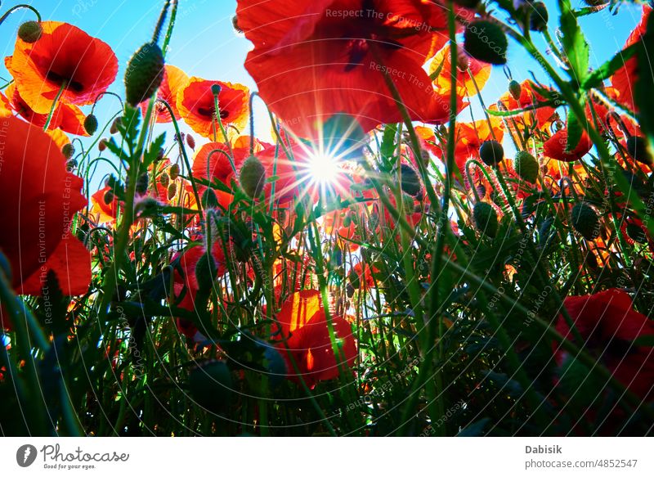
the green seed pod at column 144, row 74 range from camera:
16.9cm
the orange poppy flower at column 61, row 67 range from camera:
42.5cm
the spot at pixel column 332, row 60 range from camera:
19.7cm
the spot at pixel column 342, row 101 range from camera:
20.8cm
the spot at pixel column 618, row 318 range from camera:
19.9cm
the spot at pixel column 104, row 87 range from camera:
41.8cm
